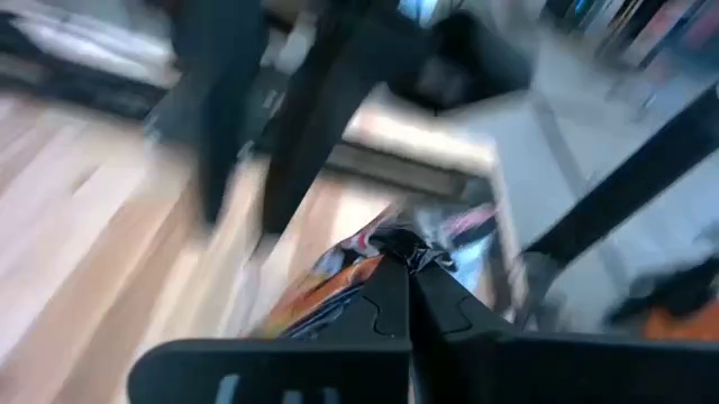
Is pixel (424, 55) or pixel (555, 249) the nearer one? pixel (424, 55)
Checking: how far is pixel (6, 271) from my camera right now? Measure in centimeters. 30.1
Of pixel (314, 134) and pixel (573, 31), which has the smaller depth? pixel (314, 134)
